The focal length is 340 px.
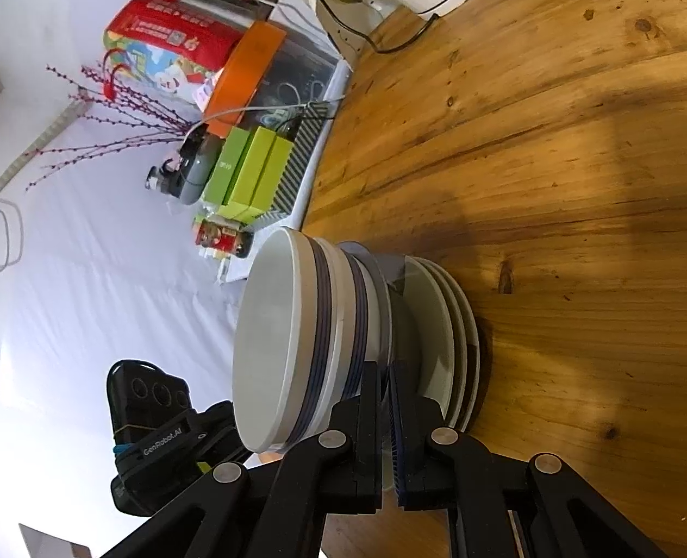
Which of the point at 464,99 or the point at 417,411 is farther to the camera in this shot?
the point at 464,99

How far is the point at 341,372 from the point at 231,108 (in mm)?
630

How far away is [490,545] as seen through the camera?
3.9 centimetres

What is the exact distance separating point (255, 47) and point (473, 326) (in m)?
0.661

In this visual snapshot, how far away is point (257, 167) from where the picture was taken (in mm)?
561

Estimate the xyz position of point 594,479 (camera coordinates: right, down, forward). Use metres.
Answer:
(0.099, 0.082, 0.087)

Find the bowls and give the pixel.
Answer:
[288,344]

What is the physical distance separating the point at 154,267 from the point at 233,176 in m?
0.686

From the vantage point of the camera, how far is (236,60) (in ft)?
1.692

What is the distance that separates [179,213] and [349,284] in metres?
1.151

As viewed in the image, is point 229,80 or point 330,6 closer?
point 330,6

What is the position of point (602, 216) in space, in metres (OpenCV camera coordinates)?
(0.117, -0.029, 0.117)

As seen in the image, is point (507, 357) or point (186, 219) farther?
point (186, 219)

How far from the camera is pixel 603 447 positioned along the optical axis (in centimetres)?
9.0

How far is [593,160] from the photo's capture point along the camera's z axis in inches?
4.88

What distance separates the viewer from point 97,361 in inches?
36.38

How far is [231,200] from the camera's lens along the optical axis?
1.812 ft

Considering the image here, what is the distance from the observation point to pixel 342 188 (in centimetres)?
38.5
